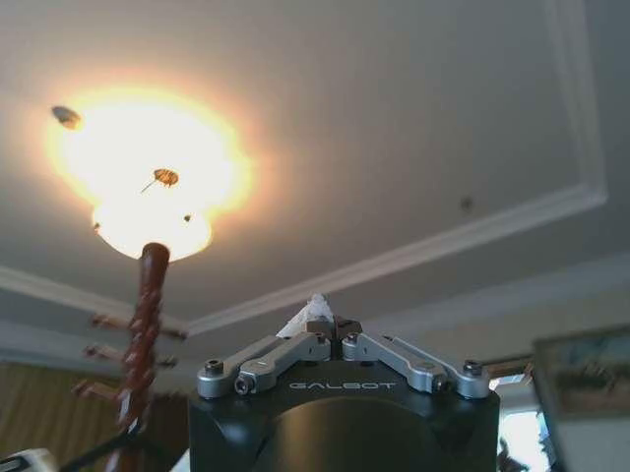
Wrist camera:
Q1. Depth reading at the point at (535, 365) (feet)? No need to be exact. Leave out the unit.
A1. 10

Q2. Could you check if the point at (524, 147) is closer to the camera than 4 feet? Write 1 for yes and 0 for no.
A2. 0

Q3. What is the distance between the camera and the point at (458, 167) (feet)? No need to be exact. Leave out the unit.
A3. 7

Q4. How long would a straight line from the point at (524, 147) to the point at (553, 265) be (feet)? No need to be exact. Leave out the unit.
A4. 5

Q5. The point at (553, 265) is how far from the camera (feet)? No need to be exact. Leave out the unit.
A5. 10

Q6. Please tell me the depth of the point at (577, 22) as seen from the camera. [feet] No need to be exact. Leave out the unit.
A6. 5

